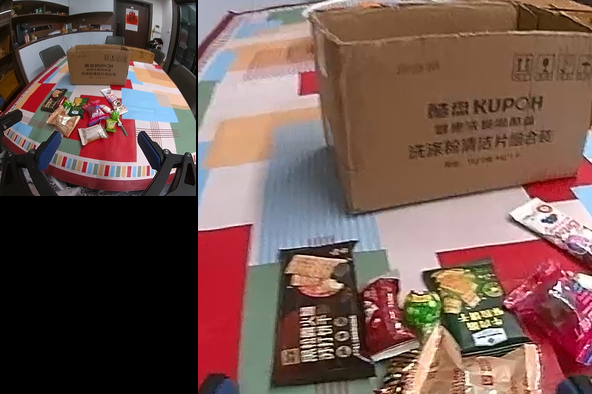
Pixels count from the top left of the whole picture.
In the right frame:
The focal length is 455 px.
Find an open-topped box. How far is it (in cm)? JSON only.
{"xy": [452, 102], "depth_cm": 34.1}
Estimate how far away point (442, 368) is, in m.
0.239
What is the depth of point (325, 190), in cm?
42.6
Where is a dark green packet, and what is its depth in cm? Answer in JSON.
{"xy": [472, 307], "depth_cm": 30.0}
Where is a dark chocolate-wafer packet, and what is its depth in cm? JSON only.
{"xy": [317, 320], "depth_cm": 29.0}
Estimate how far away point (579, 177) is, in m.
0.437
